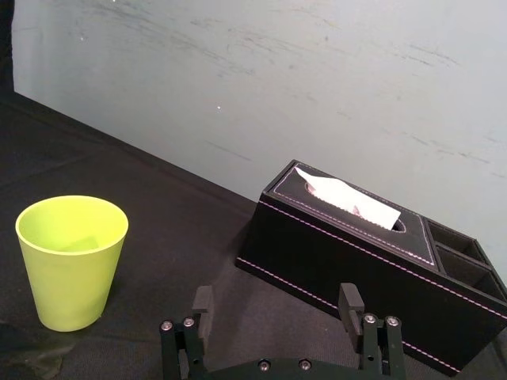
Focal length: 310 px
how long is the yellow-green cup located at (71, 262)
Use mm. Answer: Around 95mm long.
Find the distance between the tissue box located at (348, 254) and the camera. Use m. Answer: Around 0.286m.
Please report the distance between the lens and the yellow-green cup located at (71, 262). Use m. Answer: About 0.179m from the camera.
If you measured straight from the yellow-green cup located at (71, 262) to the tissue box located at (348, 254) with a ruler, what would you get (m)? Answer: It comes to 0.220m.
